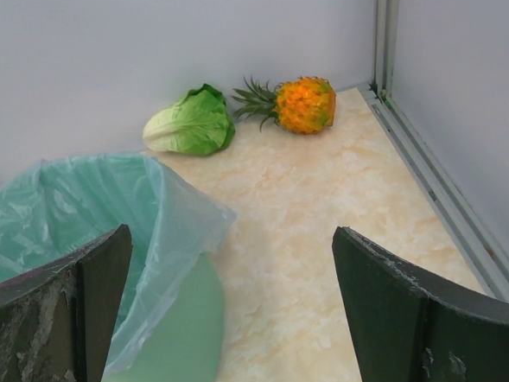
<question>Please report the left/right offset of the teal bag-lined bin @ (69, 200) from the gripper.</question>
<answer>0.190 meters to the left</answer>
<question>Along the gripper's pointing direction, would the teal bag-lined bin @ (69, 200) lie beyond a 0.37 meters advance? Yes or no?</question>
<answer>no</answer>
